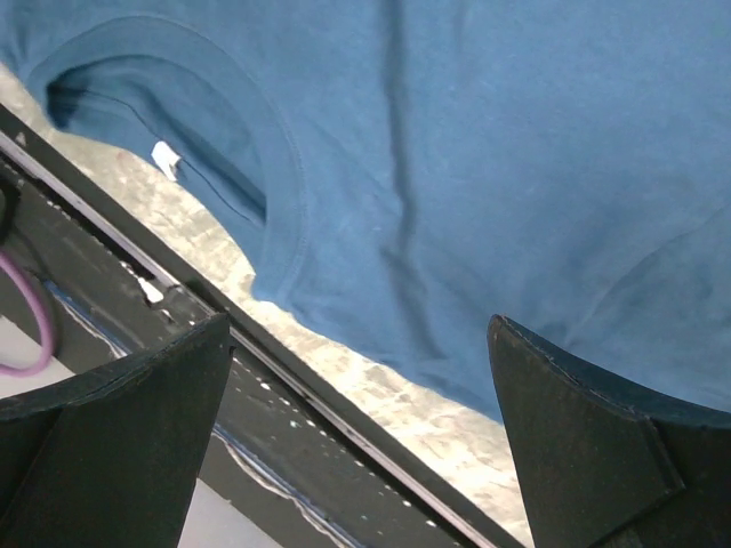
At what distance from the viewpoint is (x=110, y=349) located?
0.32 m

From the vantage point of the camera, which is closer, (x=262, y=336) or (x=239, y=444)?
(x=262, y=336)

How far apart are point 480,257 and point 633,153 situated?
7.8 cm

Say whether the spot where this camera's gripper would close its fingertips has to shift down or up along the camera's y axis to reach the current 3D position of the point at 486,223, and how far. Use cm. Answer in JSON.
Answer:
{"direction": "up", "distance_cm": 4.1}

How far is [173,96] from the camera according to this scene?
23.9 centimetres

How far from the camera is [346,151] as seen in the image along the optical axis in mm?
220

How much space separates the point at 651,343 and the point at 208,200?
23.9 centimetres

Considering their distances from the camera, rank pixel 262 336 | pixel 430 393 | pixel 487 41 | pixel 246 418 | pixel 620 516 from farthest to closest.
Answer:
pixel 246 418 > pixel 262 336 > pixel 430 393 > pixel 487 41 > pixel 620 516

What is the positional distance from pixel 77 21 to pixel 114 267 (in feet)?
0.48

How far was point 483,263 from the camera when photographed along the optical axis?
220 millimetres

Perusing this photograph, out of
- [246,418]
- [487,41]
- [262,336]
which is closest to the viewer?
[487,41]

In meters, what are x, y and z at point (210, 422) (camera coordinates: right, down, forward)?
(-0.048, 0.045, 0.132)

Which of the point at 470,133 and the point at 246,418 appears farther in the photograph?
the point at 246,418

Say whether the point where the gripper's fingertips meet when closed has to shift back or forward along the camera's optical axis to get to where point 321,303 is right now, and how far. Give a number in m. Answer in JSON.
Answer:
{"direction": "forward", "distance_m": 0.090}

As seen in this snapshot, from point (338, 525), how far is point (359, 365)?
5.29 inches

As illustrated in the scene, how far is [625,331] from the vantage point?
0.21 meters

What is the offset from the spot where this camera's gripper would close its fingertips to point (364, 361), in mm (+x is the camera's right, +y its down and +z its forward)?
(0, 35, 120)

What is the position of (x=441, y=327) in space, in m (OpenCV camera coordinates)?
(0.035, 0.029, 0.235)

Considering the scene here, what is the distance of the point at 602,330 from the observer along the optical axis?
0.696ft

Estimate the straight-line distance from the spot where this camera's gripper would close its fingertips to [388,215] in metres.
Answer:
0.09

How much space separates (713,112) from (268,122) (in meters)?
0.19

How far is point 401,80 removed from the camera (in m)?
0.20

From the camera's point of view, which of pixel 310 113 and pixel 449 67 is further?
pixel 310 113

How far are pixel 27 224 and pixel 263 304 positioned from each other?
0.599 feet

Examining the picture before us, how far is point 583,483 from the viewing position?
83mm

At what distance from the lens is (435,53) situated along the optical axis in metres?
0.20

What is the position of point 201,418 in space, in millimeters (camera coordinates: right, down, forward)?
(-48, 41, 125)
